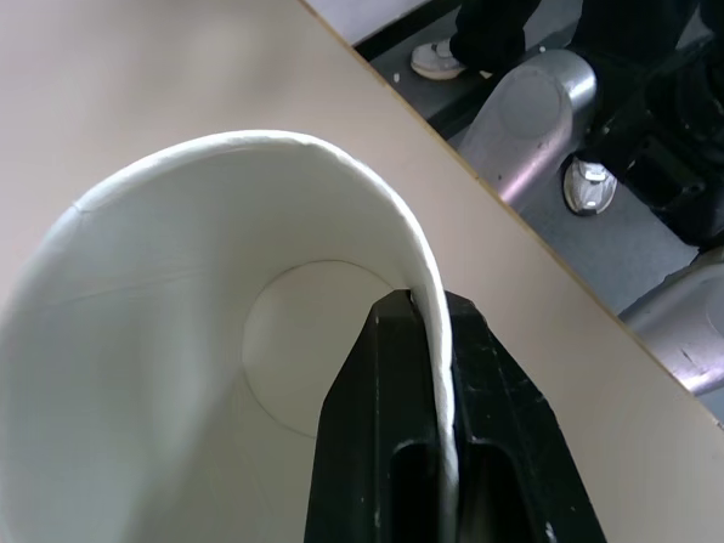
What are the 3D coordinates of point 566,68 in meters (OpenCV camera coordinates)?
(0.148, -0.147, 0.341)

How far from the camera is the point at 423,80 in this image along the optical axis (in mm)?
1192

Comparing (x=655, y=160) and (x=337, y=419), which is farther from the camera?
(x=655, y=160)

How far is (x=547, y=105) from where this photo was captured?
34.5 cm

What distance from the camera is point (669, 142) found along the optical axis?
0.939ft

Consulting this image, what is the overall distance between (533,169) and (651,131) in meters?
0.083

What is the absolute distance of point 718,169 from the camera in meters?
0.275

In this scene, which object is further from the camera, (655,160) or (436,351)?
(655,160)

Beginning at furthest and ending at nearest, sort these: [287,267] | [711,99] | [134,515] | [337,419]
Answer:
[711,99]
[287,267]
[134,515]
[337,419]

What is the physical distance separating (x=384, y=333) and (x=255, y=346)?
7.1cm

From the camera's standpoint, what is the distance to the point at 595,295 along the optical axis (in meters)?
0.271

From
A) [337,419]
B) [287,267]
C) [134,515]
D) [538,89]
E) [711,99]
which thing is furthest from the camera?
[538,89]

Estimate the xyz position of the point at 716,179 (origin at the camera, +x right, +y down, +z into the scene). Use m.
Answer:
(0.208, -0.054, 0.277)

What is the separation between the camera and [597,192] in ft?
3.672

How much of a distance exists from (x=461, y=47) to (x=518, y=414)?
1.222 m

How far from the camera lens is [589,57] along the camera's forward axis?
34.7cm

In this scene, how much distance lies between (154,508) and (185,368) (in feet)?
0.107

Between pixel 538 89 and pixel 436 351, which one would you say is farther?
pixel 538 89

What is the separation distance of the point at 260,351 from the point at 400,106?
226 mm

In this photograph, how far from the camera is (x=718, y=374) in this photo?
307 mm

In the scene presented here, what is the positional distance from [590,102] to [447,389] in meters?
0.345

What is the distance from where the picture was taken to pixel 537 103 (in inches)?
13.73

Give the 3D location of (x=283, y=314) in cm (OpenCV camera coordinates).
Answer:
(-2.1, 1.2, 13.1)
